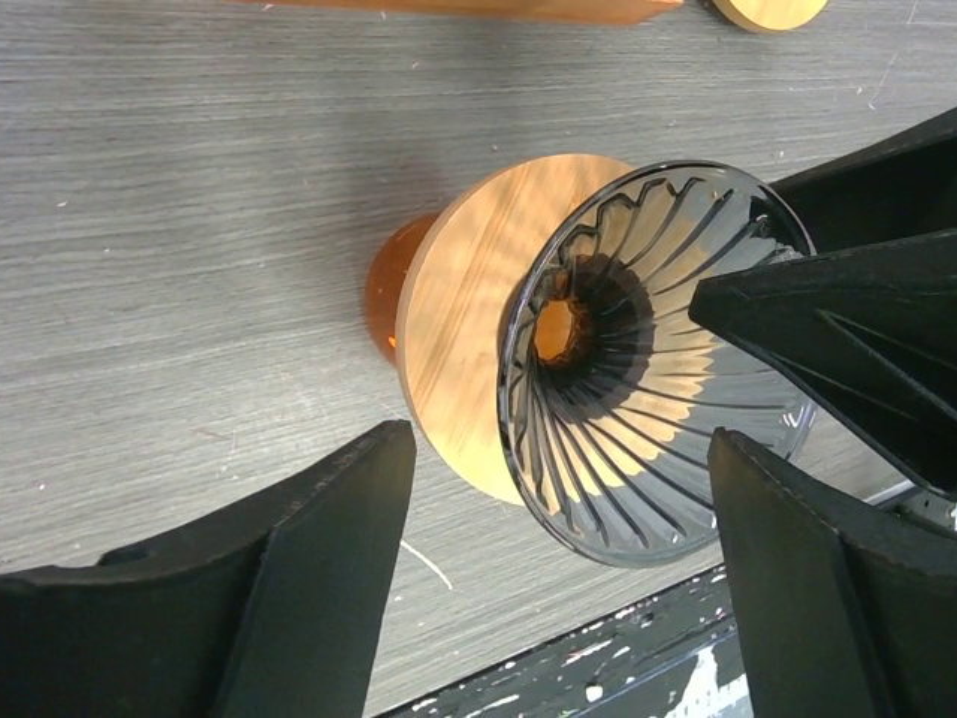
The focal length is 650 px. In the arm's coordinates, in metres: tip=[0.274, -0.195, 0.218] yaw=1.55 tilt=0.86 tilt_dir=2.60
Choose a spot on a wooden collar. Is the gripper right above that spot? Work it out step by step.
Wooden collar: at (465, 320)
Going straight down, the gripper lands at: (462, 395)
Gap right in the image ≈ 0.002 m
Gap up in the image ≈ 0.023 m
Image right, in the arm's axes = (cos(yaw), sin(yaw)) = (cos(1.55), sin(1.55)) = (0.021, 1.000)
Image up, in the arm's axes = (-sin(yaw), cos(yaw)) = (-1.000, 0.021)
Move = gap right × image right + gap up × image up = 0.002 × (0.021, 1.000) + 0.023 × (-1.000, 0.021) = (-0.023, 0.002) m
New position = tip + move = (0.274, -0.195) + (-0.023, 0.002) = (0.251, -0.193) m
Length of the move = √((-0.023)² + 0.002²) = 0.023 m
Lined up (within 0.02 m)? 0.023 ≥ 0.02, so no
